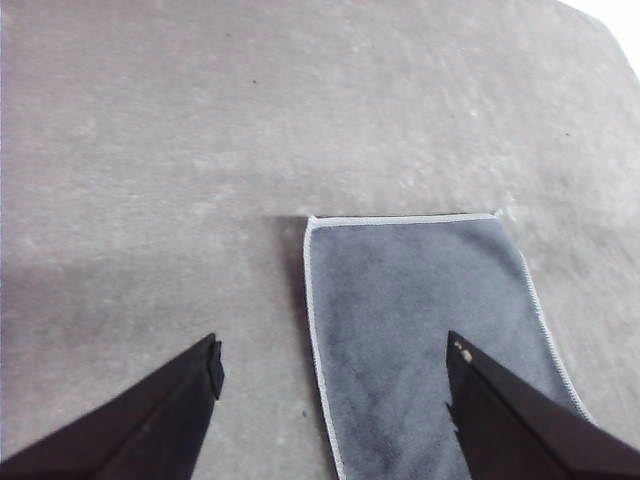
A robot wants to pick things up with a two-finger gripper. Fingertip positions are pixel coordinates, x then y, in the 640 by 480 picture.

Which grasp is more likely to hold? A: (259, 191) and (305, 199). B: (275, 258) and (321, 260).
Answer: B

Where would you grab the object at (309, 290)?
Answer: [[292, 290], [321, 285]]

